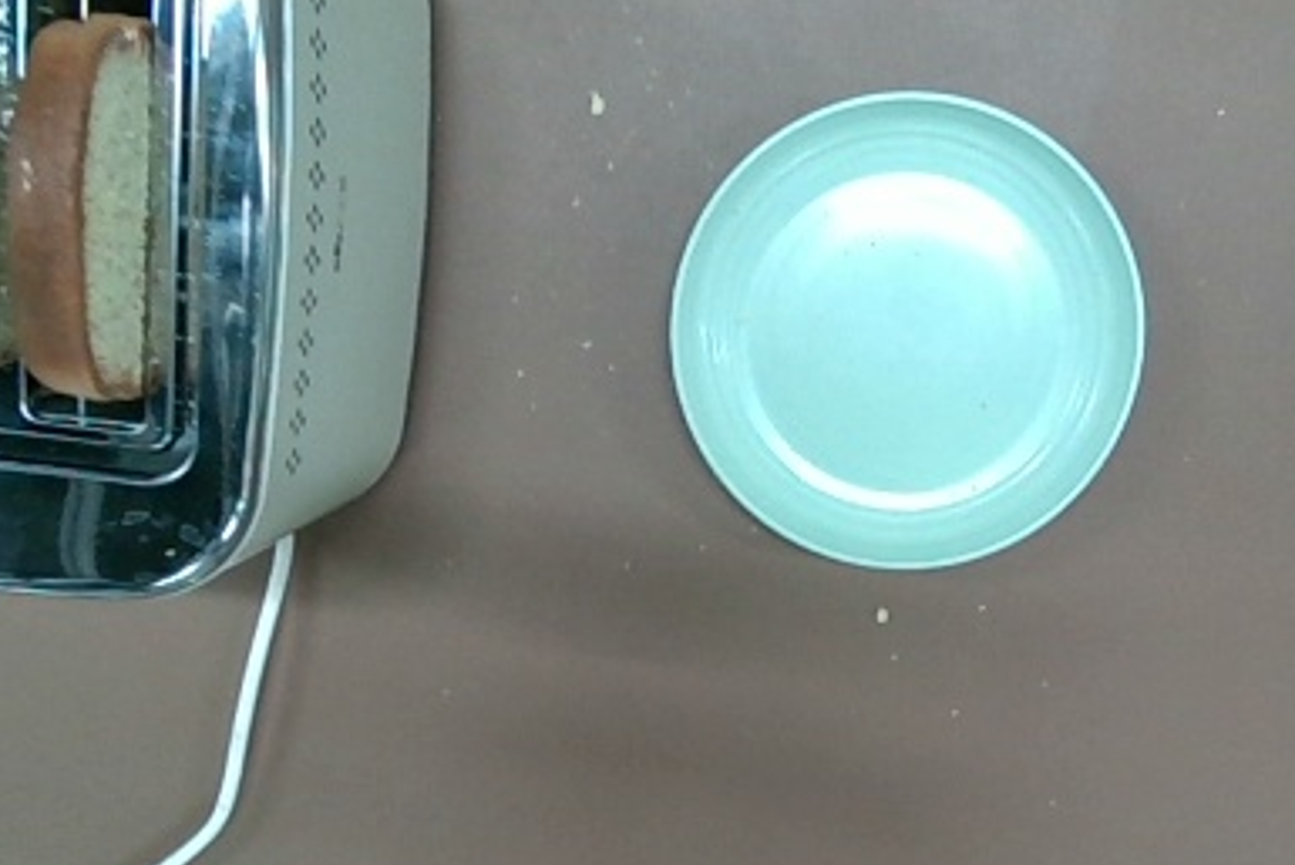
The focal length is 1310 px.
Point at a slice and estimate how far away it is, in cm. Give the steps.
Pixel: (85, 281)
Endpoints: (78, 22), (93, 399)
Span in the image = √((93 − 78)² + (399 − 22)²) = 377 px
Actual span ≈ 9.9 cm
Depth = focal length × actual span ÷ span in the image = 1310 × 9.9 ÷ 377 = 34.4 cm
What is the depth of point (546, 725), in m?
0.603
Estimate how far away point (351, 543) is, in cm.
58.3
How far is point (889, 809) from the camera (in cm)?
61.7
